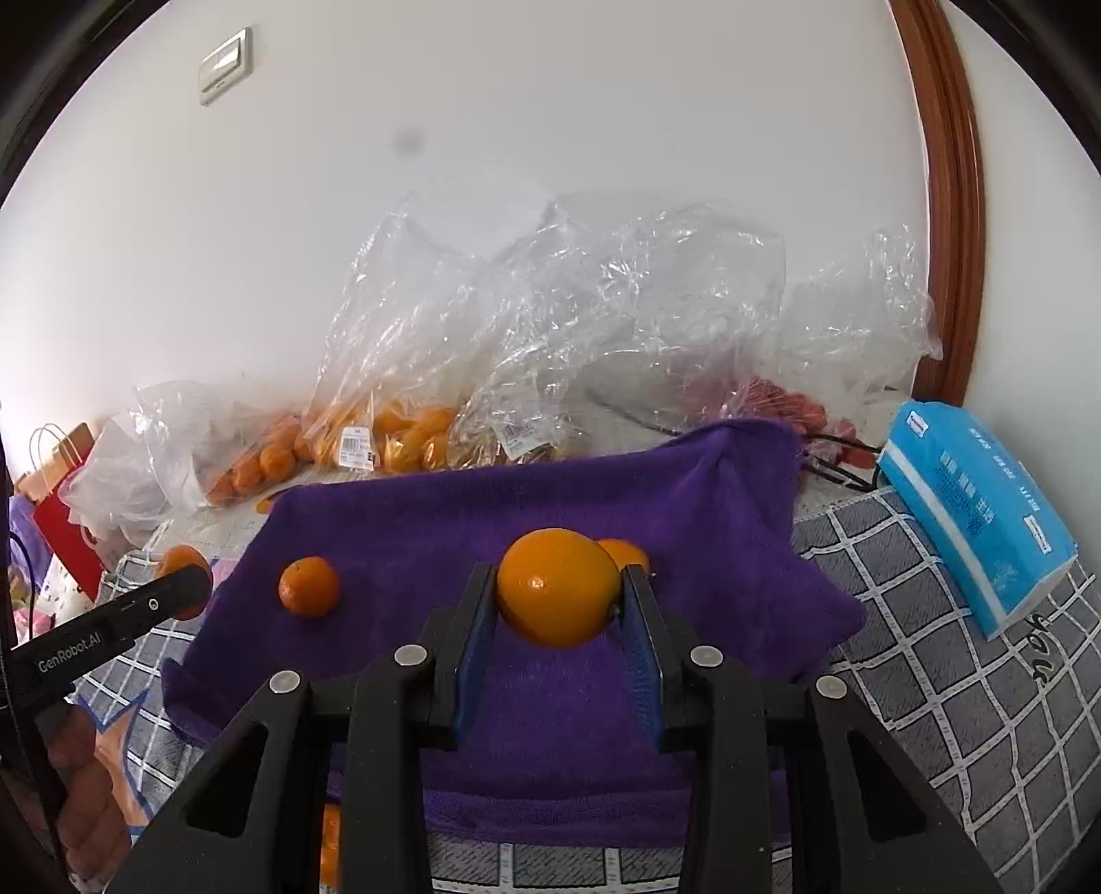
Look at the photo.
toward the small smooth orange fruit at (556, 582), the camera-relative depth direction for the purple towel at (556, 762): closer
In this shot, the vertical image direction of the purple towel at (556, 762) with respect to the small smooth orange fruit at (556, 582) is down.
